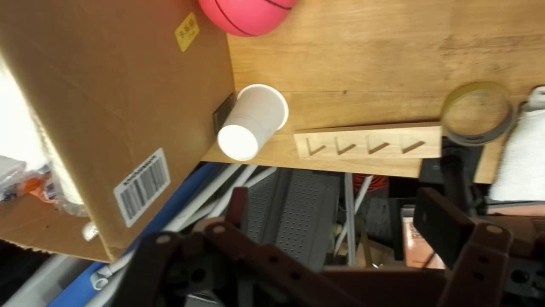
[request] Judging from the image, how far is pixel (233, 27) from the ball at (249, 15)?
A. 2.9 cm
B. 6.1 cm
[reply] A. 2.9 cm
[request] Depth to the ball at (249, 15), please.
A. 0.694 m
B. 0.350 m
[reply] B. 0.350 m
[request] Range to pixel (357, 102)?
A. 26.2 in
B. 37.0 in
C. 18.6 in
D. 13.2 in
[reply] C. 18.6 in
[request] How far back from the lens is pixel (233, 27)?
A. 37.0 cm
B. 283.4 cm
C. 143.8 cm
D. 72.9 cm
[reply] A. 37.0 cm
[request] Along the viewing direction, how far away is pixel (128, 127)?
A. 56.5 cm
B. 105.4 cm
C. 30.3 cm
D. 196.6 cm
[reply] C. 30.3 cm
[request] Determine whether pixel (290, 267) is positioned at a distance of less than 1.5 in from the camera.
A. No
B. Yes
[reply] A. No
